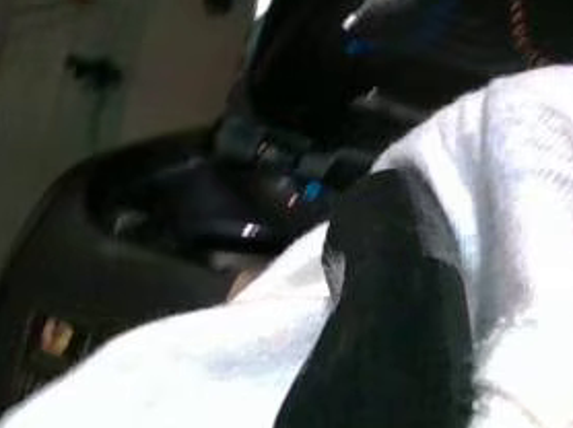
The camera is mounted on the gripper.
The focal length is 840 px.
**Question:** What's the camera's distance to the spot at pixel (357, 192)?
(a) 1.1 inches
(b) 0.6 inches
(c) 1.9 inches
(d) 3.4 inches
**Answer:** (d) 3.4 inches

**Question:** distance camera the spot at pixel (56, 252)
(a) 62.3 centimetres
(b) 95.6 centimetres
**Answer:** (a) 62.3 centimetres

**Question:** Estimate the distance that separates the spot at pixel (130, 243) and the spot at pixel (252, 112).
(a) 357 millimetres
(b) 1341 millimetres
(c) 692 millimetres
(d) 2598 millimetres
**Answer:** (a) 357 millimetres

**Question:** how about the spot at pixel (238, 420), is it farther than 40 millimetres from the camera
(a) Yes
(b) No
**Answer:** (a) Yes

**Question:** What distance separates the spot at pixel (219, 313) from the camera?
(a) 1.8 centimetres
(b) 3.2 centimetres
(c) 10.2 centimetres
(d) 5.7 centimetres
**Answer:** (c) 10.2 centimetres

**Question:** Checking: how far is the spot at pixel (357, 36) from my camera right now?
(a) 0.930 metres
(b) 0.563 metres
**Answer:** (a) 0.930 metres

